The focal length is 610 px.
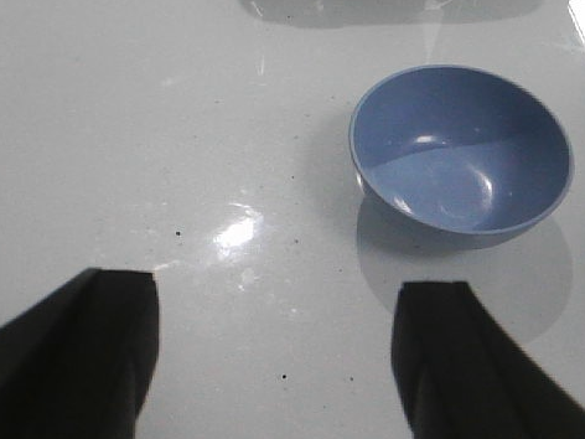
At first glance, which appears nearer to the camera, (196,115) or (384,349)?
(384,349)

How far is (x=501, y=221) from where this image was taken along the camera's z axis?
0.396 meters

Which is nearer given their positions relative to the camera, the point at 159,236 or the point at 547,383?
the point at 547,383

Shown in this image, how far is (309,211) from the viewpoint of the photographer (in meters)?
0.411

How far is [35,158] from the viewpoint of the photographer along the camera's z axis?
0.431 metres

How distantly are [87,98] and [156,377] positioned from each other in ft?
0.749

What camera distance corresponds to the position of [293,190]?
420 mm

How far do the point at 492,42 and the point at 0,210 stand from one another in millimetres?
400

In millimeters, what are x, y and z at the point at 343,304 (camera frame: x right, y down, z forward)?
(31, 52, 376)

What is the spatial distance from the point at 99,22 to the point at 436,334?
490 millimetres

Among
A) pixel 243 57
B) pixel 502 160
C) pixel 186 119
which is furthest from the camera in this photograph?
pixel 243 57

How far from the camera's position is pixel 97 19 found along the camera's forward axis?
51.2cm

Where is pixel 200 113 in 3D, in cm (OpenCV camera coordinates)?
(-7.0, -8.0, 45.6)

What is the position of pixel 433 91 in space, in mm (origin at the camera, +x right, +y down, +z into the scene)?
(97, -89, 417)

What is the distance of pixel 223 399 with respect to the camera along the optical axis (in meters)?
0.345

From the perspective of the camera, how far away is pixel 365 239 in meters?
0.401

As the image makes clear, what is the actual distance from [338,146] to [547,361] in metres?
0.193

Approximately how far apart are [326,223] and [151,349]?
0.980ft

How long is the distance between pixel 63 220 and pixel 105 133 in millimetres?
76

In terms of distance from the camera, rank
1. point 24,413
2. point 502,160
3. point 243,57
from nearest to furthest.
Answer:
point 24,413 → point 502,160 → point 243,57

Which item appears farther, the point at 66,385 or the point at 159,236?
the point at 159,236

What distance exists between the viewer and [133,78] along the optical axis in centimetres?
47.4

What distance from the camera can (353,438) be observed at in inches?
13.26
